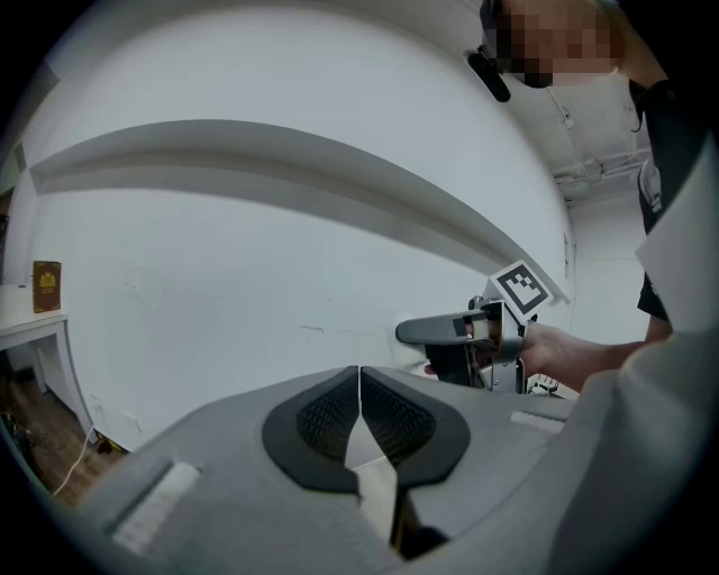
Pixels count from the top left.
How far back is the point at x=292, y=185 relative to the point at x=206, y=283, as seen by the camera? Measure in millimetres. 79 mm
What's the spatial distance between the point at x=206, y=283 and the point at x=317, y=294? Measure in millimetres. 362 mm
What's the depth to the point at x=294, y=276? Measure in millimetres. 514 mm
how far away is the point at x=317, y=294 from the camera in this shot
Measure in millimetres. 537 mm
